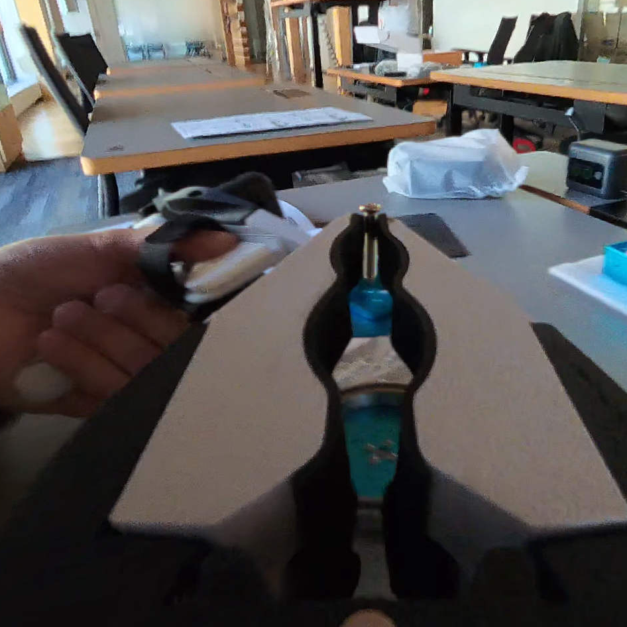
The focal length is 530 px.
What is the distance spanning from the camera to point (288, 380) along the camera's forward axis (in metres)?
0.09

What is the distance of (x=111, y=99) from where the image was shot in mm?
1965

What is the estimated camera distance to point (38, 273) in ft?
0.88

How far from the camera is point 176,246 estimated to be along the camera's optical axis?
255mm

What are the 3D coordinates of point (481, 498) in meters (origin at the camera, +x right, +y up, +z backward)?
(0.021, -0.023, -0.066)

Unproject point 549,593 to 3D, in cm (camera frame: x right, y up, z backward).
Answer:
(2.7, -3.1, -5.8)

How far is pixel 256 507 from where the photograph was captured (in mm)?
69

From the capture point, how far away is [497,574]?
0.06 m

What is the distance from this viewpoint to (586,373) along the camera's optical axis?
8.1 centimetres

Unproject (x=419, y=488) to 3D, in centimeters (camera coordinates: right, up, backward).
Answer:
(1.5, -2.3, -7.2)

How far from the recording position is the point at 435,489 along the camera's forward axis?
0.07 meters

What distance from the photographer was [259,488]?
2.78 inches
